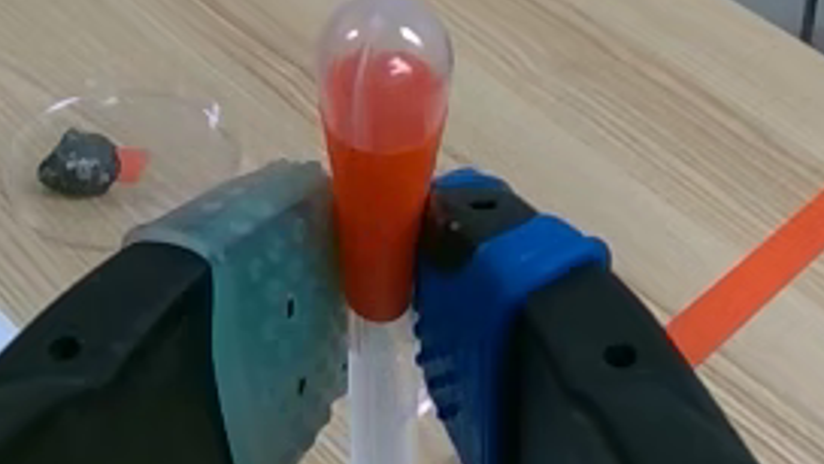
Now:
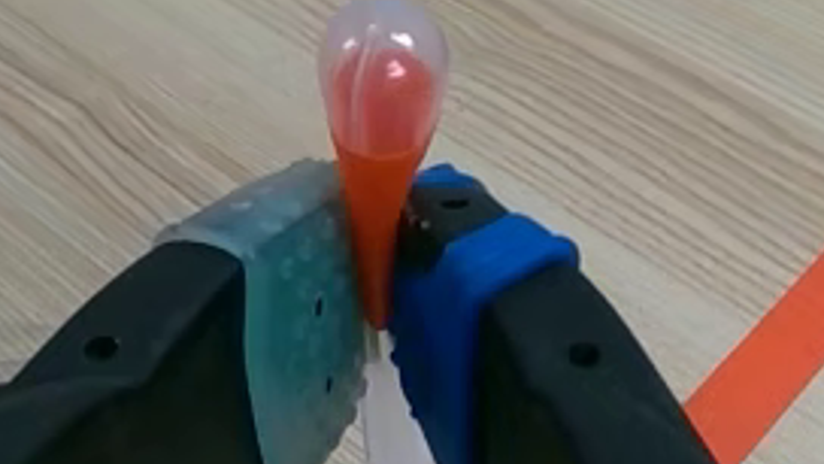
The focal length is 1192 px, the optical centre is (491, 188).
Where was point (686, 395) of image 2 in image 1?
[703, 290]
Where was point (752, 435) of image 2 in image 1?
[740, 320]
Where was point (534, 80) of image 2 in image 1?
[607, 87]
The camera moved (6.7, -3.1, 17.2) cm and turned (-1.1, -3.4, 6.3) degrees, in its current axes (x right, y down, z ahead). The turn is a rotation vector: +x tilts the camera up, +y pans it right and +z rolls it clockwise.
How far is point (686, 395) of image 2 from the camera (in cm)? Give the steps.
Match in image 1: (703, 290)
Lens distortion: small
Without the rotation = (703, 290) rotated by (1.1, 3.4, -6.3) degrees = (785, 240)
Parallax in y = 240 − 395 = -155 px
Pixels from centre = 240 − 188 = 52 px
Depth = (focal length × move down − pixels from centre × move ahead) / parallax = (1192 × (-3.1) − 52 × 17.2) / (-155) = (-3695.2 − 894.4) / (-155) = -4589.6 / (-155) = 29.6 cm
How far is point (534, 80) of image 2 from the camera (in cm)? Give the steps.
Match in image 1: (607, 87)
Lens distortion: small
Without the rotation = (607, 87) rotated by (1.1, 3.4, -6.3) degrees = (666, 47)
Parallax in x = 666 − 534 = 132 px
Pixels from centre = 666 − 491 = 175 px
Depth = (focal length × move right − pixels from centre × move ahead) / parallax = (1192 × 6.7 − 175 × 17.2) / 132 = (7986.4 − 3010) / 132 = 4976.4 / 132 = 37.7 cm
